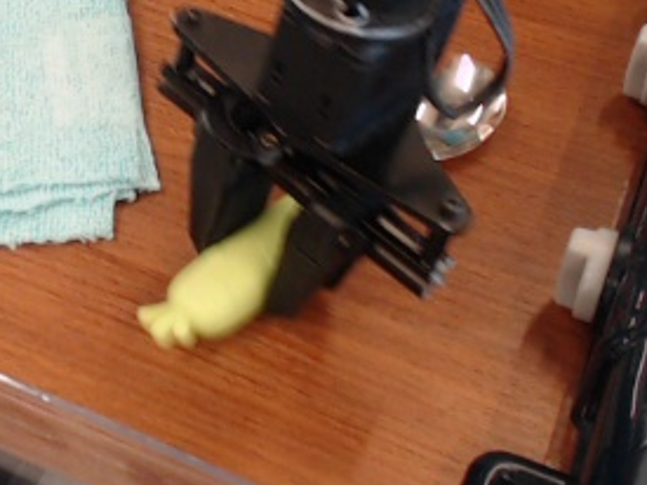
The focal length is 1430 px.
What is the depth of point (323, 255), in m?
0.383
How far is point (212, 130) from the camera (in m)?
0.394
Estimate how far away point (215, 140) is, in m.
0.395
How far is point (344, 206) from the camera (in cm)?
37.9
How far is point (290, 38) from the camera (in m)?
0.362
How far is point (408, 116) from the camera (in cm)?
38.8
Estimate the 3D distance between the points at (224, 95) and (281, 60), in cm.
3.5
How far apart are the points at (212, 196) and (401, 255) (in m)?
0.059
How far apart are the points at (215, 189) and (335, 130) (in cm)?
5.2
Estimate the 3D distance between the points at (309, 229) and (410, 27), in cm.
6.9
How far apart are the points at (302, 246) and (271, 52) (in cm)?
5.6
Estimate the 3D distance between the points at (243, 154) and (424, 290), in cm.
6.2
